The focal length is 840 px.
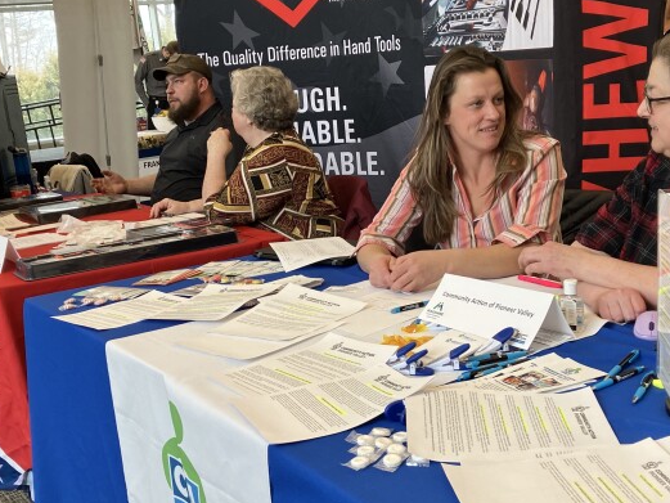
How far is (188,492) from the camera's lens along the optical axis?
50.0 inches

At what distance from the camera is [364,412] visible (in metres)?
1.11

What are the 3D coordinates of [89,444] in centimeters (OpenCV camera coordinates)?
(-49, 39, 167)

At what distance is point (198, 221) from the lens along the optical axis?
2.58 meters

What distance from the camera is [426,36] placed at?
344 cm

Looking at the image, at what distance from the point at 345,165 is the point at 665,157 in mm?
2203

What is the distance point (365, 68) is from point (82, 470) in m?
2.38

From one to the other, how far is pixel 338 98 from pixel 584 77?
119 cm

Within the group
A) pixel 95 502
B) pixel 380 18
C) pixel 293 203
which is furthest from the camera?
pixel 380 18

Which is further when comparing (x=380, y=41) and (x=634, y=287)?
(x=380, y=41)

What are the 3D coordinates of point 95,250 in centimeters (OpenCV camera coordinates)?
(-63, 0, 222)

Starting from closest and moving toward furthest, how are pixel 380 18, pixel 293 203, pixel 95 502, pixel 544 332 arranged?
pixel 544 332 → pixel 95 502 → pixel 293 203 → pixel 380 18

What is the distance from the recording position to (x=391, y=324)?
4.89 ft

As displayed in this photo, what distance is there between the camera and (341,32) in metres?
3.71

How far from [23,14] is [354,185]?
30.1 ft

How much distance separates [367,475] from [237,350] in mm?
493

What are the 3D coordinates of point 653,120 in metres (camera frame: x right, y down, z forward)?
(0.60, -0.25, 1.62)

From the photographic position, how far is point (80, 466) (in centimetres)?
175

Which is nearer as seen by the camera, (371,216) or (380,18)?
(371,216)

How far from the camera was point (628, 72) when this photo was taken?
291cm

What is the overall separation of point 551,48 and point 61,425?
2.08 metres

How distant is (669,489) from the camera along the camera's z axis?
0.85 m
